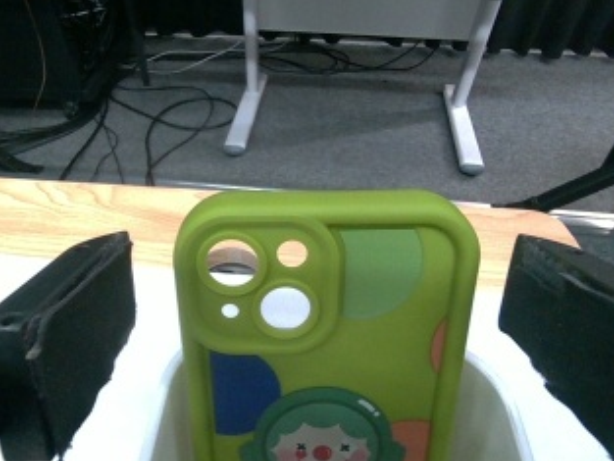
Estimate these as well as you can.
How far does the camera sit from point (38, 222)?
[1] 0.15 metres [2] 0.31 metres
[2] 0.31 metres
Which of point (0, 83) and point (128, 426) is the camera farther from?
[1] point (128, 426) [2] point (0, 83)
[2] point (0, 83)
Give me the range from the camera to point (252, 50).
[1] 0.77 metres [2] 2.83 metres [3] 5.43 metres [4] 1.48 metres
[4] 1.48 metres
Is it the case that point (609, 289) is closer to the camera than point (467, 165)?
[1] No [2] Yes
[2] Yes
Camera-to-point (148, 124) range?
[1] 1.48 metres [2] 2.81 metres
[1] 1.48 metres
How far is it from point (0, 83) over to point (609, 289)?
[1] 1.69 metres [2] 0.51 metres [3] 0.93 metres
[1] 1.69 metres
